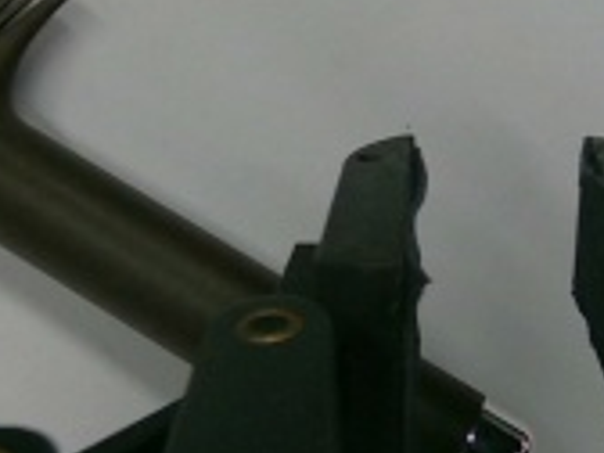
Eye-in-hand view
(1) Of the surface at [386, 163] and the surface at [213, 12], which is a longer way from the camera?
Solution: the surface at [213, 12]
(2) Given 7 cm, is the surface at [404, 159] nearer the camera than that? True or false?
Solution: false
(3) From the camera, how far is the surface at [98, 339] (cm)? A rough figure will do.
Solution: 14 cm
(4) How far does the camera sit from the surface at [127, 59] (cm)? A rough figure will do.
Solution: 16 cm
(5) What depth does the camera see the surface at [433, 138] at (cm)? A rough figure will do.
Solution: 15 cm
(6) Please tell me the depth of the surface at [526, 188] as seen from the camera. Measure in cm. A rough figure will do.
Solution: 15 cm
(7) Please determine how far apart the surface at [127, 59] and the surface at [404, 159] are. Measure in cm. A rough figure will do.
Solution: 8 cm
